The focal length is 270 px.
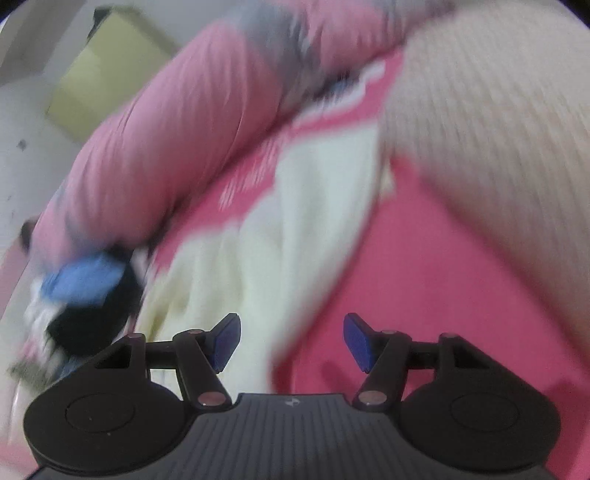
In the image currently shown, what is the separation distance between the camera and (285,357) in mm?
224

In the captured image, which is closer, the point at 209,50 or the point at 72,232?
the point at 209,50

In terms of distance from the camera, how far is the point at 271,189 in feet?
1.363

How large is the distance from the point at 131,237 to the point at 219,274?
0.439 meters

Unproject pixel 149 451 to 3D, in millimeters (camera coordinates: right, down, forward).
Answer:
(-27, 38, 37)

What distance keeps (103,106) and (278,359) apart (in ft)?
7.148

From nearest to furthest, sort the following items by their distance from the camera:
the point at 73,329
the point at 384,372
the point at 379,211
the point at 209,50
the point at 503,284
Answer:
the point at 384,372 < the point at 503,284 < the point at 379,211 < the point at 209,50 < the point at 73,329

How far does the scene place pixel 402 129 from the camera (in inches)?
6.50

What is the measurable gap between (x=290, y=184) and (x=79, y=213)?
0.537m

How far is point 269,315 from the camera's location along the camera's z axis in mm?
240

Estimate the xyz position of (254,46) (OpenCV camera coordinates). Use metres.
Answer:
(-0.072, -0.385, 0.409)

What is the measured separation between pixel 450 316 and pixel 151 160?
0.540m

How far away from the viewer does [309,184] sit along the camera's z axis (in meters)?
0.295

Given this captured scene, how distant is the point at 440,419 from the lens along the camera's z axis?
0.143 feet

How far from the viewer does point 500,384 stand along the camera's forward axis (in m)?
0.050

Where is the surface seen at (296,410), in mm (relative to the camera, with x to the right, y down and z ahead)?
(1, 35, 54)

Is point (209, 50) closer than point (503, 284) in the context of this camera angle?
No

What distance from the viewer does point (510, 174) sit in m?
0.089

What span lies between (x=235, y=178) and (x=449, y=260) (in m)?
0.435

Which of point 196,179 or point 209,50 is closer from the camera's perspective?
point 209,50

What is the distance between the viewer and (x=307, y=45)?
44.0cm

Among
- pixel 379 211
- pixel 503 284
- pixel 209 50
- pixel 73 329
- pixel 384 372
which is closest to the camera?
pixel 384 372

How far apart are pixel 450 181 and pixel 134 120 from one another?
21.34 inches
